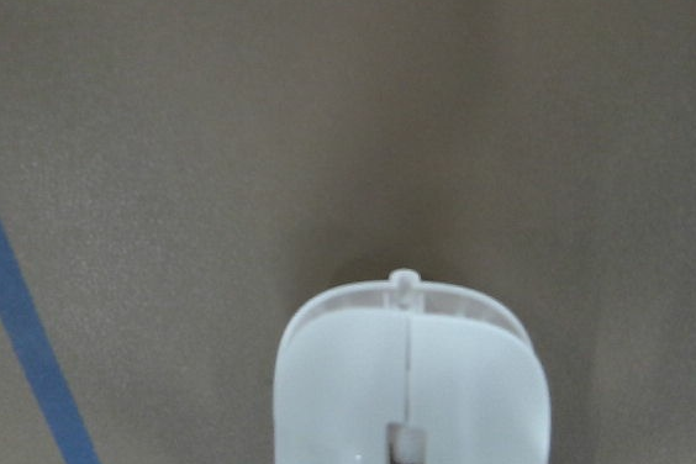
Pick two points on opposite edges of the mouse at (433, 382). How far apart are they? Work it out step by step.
Actual size ≈ 6.1 cm
Opposite edges: (273, 382), (547, 382)
Apparent size = 547 - 273 = 274 px
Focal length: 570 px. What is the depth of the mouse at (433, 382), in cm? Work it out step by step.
Depth = focal length · actual size / apparent size = 570 · 6.1 / 274 = 12.7 cm
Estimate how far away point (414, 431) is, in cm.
12.7
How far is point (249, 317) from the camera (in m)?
0.14
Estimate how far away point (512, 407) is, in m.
0.13
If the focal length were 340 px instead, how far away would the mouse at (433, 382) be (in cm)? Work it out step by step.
Depth = focal length · actual size / apparent size = 340 · 6.1 / 274 = 7.6 cm
